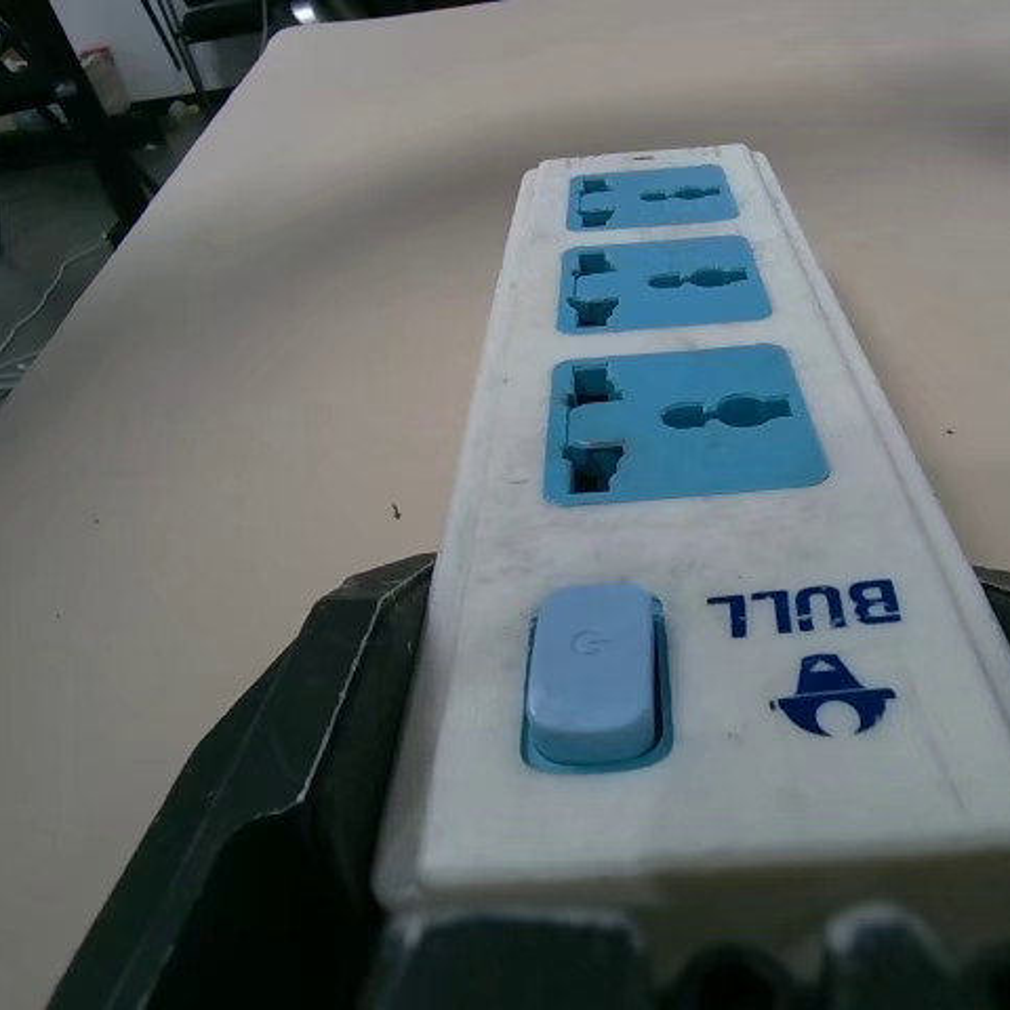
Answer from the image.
For the power strip to be centred across the width of the image, it must move to the left.
The displacement taking the power strip at (724, 703) to the pale blue switch at (592, 653), expressed in the camera's left/right, up/down and forward/back, is 1.1 cm to the left, 0.4 cm up and 0.2 cm forward.
